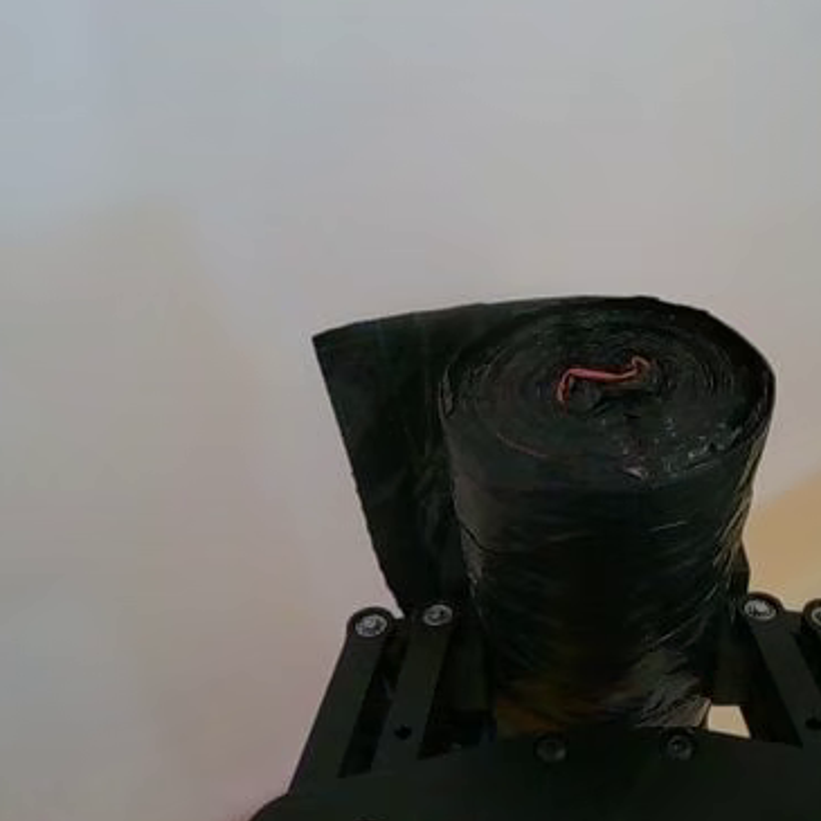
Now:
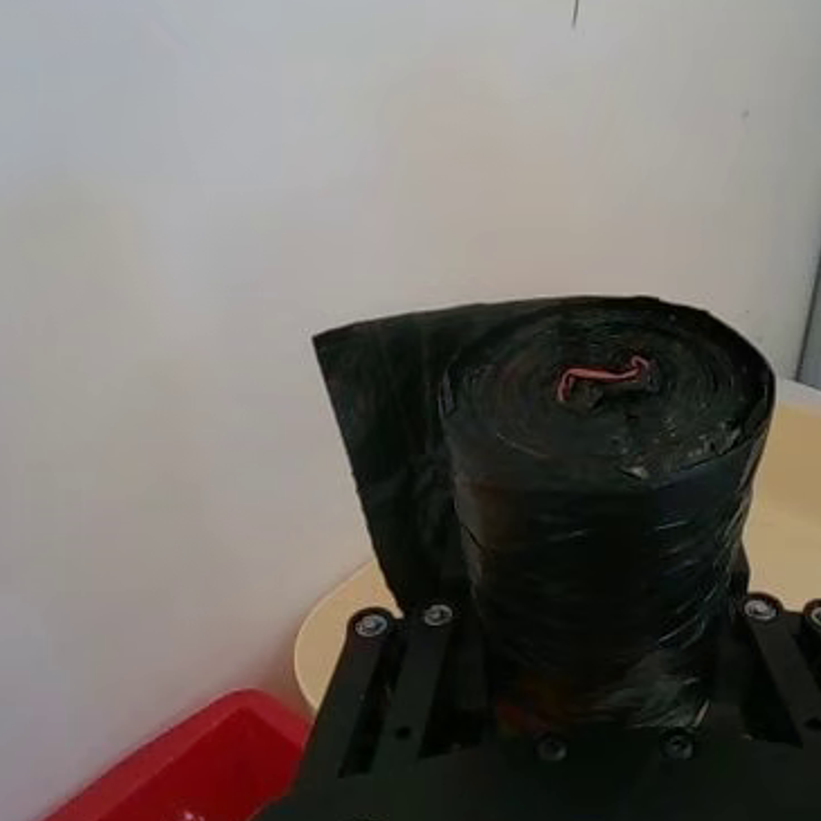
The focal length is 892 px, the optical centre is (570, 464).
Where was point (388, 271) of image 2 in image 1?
hidden
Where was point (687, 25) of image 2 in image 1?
out of view
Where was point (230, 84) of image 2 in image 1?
[616, 160]
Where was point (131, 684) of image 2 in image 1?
hidden
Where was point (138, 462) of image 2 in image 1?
hidden
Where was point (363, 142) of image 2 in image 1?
[703, 209]
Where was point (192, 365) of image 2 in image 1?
hidden
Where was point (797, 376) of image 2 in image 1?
out of view
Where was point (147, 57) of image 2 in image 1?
[565, 139]
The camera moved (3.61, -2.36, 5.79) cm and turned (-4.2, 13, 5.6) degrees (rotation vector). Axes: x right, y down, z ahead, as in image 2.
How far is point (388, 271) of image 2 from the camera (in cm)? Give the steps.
Match in image 1: hidden, so can't triangulate
Estimated depth ≈ 38.1 cm
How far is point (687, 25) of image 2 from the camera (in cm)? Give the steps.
Match in image 1: out of view, so can't triangulate
Estimated depth ≈ 50.9 cm
